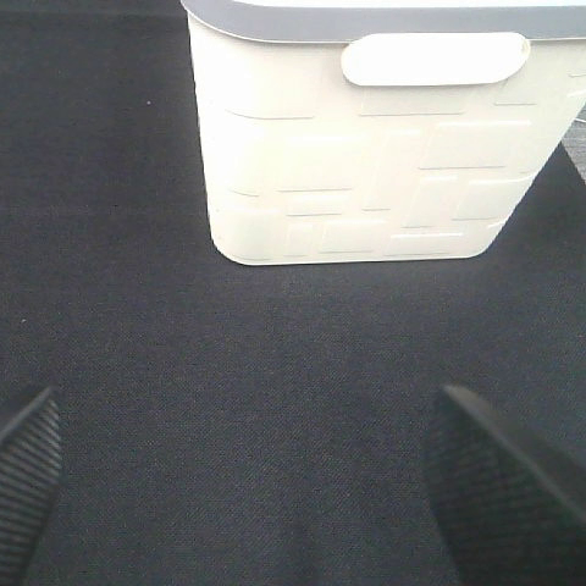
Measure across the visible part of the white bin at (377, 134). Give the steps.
Physical size ≈ 19.4 cm
Edges: (200, 133), (565, 133)
Apparent size = 565 - 200 = 365 px
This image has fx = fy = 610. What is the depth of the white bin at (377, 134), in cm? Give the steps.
Distance from the camera = focal length × physical size / apparent size = 610 × 19.4 / 365 = 32.4 cm
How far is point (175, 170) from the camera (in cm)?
46.7
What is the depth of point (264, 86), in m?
0.287
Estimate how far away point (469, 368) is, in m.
0.373
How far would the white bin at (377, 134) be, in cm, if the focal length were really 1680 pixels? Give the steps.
Distance from the camera = focal length × physical size / apparent size = 1680 × 19.4 / 365 = 89.3 cm
